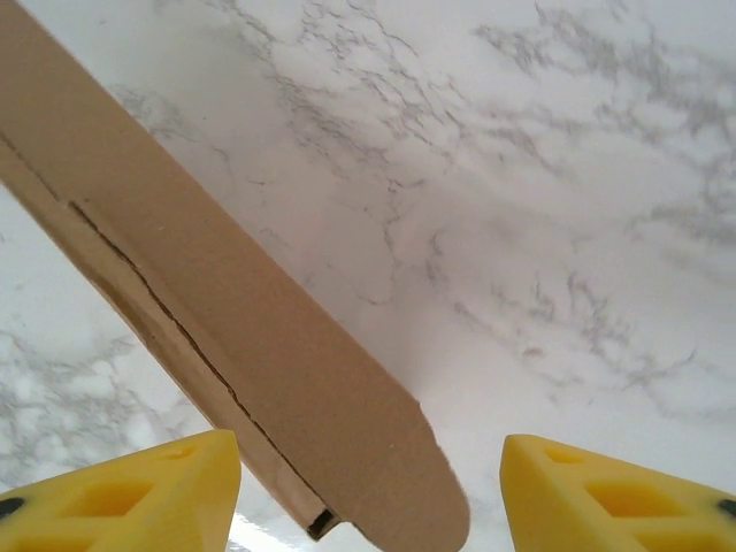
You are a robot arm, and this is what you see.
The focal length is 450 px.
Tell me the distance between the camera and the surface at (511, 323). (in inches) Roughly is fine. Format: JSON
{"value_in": 13}

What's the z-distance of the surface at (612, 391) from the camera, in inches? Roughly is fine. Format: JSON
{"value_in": 12}

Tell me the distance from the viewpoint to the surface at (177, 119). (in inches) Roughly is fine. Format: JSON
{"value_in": 15}

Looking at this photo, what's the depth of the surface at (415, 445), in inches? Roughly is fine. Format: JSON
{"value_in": 6}

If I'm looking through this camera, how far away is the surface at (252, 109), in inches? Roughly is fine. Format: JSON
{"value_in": 15}

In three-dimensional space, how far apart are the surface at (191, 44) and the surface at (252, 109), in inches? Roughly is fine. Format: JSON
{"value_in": 3}

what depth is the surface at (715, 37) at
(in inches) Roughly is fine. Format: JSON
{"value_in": 14}

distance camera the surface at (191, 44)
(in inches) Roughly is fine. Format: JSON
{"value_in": 15}

